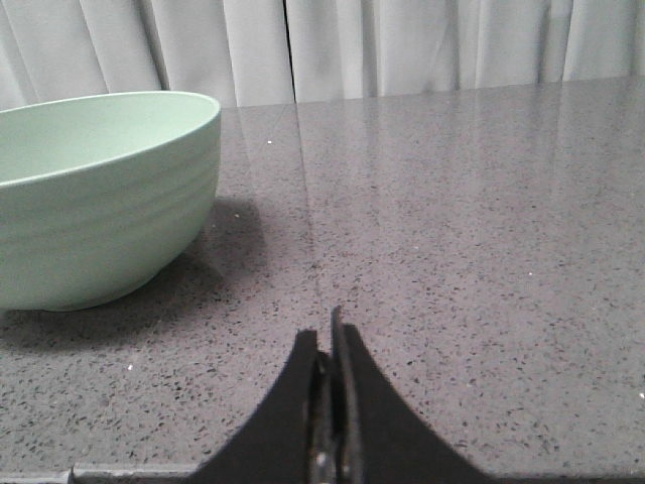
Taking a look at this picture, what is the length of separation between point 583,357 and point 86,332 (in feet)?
0.818

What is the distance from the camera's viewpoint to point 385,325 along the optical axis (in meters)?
0.254

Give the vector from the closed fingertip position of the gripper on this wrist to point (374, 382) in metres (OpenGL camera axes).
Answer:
(0.007, 0.005, 0.029)

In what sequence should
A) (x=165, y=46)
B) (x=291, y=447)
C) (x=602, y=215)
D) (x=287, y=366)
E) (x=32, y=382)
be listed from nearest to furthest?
(x=291, y=447) < (x=287, y=366) < (x=32, y=382) < (x=602, y=215) < (x=165, y=46)

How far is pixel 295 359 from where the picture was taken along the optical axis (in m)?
0.096

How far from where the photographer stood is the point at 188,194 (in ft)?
0.874

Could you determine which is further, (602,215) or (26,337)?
(602,215)

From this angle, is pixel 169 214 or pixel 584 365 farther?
pixel 169 214

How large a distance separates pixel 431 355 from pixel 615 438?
0.076 metres

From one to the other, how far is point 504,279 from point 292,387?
22.4 centimetres

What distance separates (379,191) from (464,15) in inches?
15.99

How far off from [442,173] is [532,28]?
0.384 m

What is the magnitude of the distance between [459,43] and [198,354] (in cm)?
61.7

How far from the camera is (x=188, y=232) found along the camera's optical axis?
28.6 centimetres

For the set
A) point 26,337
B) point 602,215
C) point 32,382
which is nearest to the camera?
point 32,382

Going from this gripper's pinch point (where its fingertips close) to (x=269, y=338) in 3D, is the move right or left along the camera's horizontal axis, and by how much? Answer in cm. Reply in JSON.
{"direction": "left", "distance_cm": 2.8}

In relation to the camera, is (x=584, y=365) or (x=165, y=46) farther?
(x=165, y=46)

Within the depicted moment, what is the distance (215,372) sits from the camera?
23.5cm

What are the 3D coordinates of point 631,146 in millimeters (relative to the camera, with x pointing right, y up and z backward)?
(280, 75, -450)

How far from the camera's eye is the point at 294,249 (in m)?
0.336

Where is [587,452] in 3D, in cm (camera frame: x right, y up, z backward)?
(9.6, -8.0, -18.0)

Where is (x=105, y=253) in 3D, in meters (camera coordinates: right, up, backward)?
(-0.104, -0.011, -0.244)

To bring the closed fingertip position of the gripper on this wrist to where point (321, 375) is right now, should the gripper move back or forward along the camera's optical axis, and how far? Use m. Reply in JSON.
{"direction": "back", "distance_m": 0.024}

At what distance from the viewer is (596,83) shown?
0.682m

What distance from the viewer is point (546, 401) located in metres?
0.202

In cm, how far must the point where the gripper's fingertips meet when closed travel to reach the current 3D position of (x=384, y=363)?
12.0

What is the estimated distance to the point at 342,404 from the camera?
8.5 cm
